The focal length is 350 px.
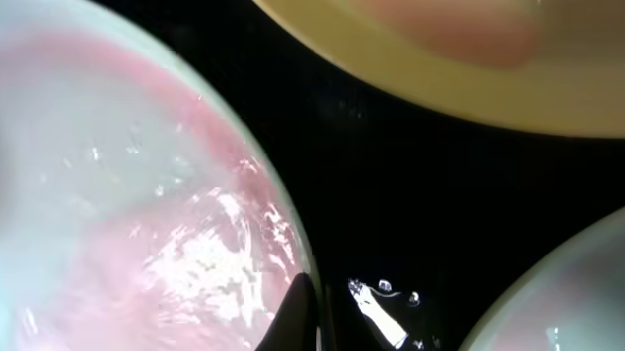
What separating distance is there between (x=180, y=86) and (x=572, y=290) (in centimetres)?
12.0

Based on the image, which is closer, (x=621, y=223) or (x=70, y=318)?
(x=621, y=223)

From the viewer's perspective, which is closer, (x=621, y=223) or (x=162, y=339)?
(x=621, y=223)

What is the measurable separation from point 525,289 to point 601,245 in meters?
0.020

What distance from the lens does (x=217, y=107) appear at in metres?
0.101

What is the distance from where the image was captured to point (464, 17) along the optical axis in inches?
3.06

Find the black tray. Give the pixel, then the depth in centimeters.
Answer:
(398, 185), 9.2 centimeters

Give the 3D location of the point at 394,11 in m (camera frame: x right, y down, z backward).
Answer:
(0.019, -0.039, -0.081)

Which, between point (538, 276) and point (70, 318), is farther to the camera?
point (70, 318)

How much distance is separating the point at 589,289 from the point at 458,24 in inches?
2.88

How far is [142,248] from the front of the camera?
0.112 m

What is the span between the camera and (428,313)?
99 mm

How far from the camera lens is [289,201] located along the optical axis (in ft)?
0.330

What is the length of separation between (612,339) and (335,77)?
0.097m

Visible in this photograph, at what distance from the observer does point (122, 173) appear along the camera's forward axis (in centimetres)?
10.7

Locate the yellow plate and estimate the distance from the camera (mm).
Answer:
(482,47), 79 mm

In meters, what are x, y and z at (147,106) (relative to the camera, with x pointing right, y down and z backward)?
(-0.050, -0.021, -0.104)

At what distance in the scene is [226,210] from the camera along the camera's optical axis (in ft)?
0.343

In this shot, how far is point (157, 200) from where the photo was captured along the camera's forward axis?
10.8 cm
